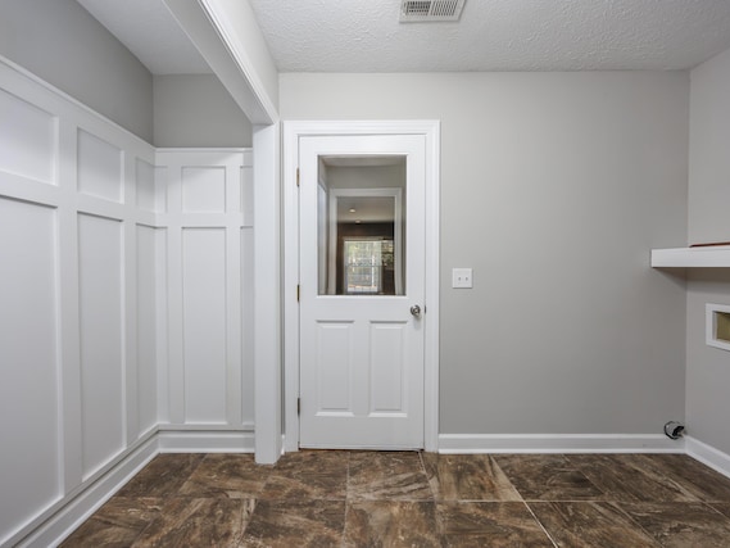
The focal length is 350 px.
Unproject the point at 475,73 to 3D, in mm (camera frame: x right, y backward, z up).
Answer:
(707, -2254, 1292)

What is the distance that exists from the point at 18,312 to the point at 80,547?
1061 mm

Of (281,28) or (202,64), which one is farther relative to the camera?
(202,64)

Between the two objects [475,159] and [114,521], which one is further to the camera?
[475,159]

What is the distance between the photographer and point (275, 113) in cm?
211

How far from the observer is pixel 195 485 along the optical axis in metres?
1.89

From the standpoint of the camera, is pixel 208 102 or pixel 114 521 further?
pixel 208 102

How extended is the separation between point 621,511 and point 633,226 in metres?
1.65

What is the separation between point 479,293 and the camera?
2.29m

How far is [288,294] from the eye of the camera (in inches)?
88.9

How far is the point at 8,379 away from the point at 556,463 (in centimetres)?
279

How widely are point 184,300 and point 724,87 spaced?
3.54 meters

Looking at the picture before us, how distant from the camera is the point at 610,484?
1.96m

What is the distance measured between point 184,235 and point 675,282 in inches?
127

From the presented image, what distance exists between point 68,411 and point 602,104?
344cm

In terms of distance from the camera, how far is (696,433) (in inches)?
88.9

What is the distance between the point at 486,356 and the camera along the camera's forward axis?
229cm

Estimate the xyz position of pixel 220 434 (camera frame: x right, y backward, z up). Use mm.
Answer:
(-967, -2271, -1065)

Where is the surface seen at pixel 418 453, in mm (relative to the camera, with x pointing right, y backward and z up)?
(345, -2254, -1163)

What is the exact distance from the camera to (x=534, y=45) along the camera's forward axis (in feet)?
6.57

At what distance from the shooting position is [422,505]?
5.75ft
